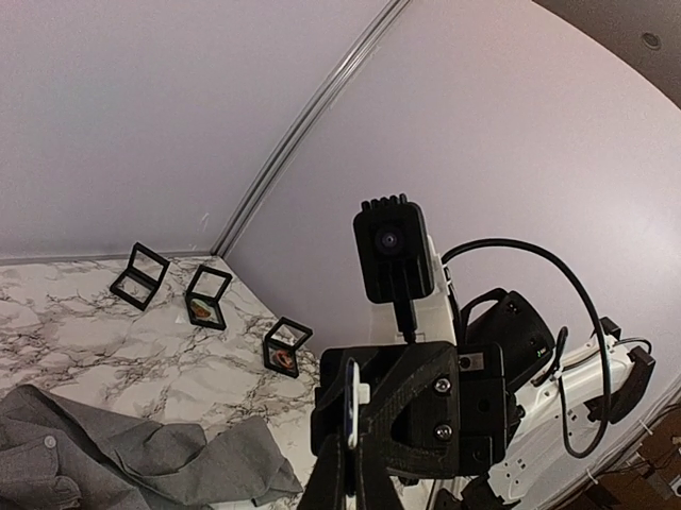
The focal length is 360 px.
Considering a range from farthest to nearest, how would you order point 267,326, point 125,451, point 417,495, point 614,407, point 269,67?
point 267,326, point 269,67, point 417,495, point 614,407, point 125,451

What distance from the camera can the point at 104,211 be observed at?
0.52 m

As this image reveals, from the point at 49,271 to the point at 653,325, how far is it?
1.08 m

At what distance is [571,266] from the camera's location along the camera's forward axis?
0.60 meters

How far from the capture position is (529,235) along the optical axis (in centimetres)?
62.9

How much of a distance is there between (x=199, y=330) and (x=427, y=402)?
0.52 metres

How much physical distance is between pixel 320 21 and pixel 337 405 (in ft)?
2.37

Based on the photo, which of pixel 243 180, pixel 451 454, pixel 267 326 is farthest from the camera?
pixel 243 180

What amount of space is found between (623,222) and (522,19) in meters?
0.48

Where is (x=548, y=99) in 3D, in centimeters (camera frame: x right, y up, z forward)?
(40.7, 33.0, 59.8)

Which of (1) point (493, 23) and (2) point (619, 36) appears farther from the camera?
(2) point (619, 36)

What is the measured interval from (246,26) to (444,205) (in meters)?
0.50

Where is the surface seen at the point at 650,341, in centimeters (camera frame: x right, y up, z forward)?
(60.9, -16.0, 53.1)

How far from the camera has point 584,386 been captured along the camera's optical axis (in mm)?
294

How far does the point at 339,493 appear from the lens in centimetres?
6.5

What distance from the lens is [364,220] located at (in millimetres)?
181

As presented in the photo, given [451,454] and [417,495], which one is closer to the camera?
[451,454]

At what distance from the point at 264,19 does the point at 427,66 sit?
36.4cm

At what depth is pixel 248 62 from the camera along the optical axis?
55.5 cm

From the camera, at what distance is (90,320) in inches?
16.60

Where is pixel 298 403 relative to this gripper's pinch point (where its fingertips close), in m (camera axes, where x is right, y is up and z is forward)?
(-0.086, -0.192, 0.494)

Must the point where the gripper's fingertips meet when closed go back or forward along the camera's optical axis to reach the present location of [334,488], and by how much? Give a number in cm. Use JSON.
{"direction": "back", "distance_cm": 2.8}

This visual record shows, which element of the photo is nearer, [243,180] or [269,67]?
[269,67]

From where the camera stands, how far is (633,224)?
0.55 metres

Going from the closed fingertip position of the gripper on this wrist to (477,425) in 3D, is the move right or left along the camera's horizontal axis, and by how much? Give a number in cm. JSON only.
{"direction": "right", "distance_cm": 6.4}

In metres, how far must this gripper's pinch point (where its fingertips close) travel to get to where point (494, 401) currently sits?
0.10

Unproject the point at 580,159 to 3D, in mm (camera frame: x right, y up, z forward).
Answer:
(456, 200, 583)
